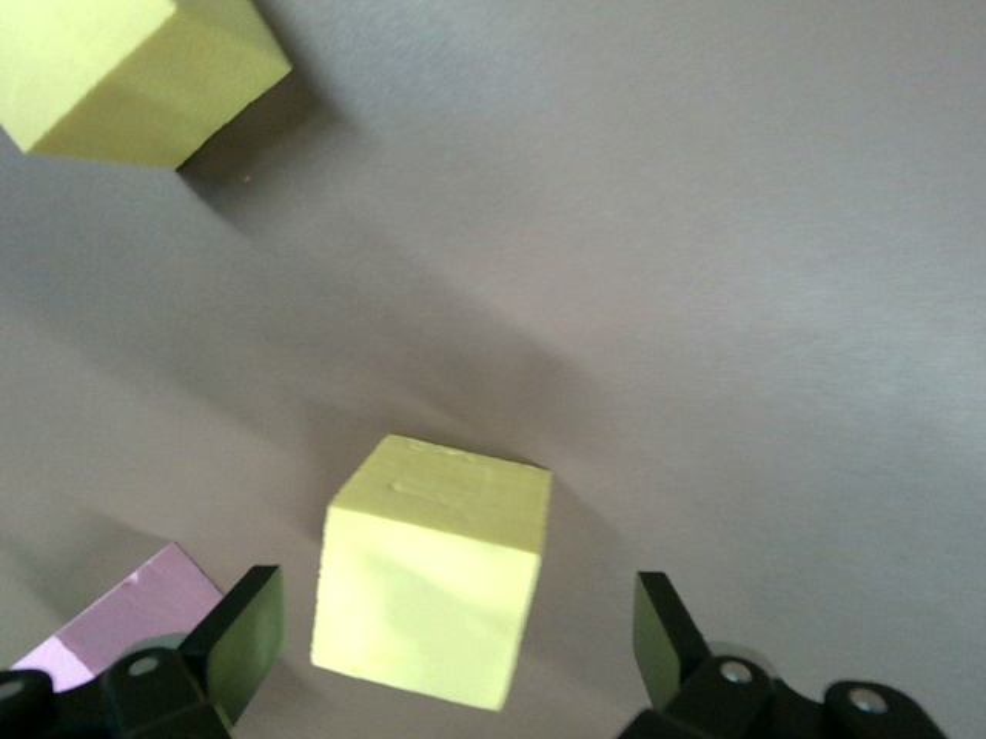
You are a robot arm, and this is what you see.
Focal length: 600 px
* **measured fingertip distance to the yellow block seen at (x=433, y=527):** 2 cm
